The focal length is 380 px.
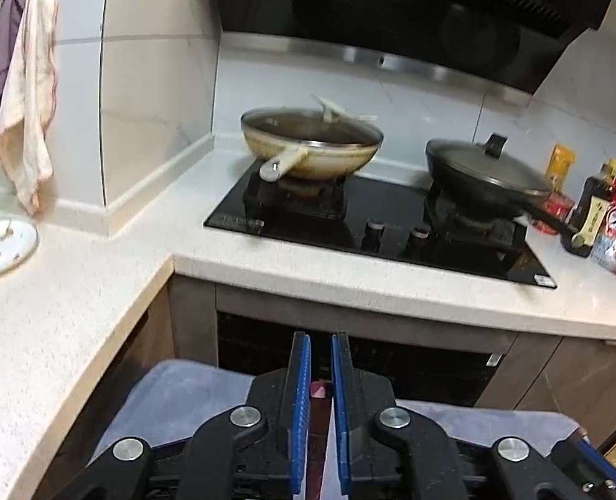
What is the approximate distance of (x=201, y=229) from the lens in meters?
0.720

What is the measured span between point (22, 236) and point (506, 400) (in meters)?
1.098

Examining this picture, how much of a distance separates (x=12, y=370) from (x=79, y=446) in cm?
12.9

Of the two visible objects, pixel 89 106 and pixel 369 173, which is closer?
pixel 89 106

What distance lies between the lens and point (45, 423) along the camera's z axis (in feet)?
1.044

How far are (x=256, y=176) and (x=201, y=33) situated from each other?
430 mm

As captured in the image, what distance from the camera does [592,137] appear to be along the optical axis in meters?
0.968

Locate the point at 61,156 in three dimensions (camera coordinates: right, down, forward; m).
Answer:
(-0.456, -0.169, 0.584)

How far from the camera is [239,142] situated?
1142mm

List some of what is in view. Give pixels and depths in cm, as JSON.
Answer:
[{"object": "hob", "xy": [381, 230], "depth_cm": 74.5}, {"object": "dark red chopstick", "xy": [315, 461], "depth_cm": 11.2}, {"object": "counter", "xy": [70, 311], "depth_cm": 47.4}]

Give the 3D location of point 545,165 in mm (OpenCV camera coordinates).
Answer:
(765, -270, 1045)

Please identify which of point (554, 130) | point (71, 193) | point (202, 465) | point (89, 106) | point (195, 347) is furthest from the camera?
point (554, 130)

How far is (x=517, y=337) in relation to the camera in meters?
0.673

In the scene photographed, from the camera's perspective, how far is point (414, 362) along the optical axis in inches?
28.75

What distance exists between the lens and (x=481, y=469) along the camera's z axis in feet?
0.219

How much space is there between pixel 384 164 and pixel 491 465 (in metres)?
1.105

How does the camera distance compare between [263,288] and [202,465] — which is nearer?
[202,465]

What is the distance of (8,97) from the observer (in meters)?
0.472
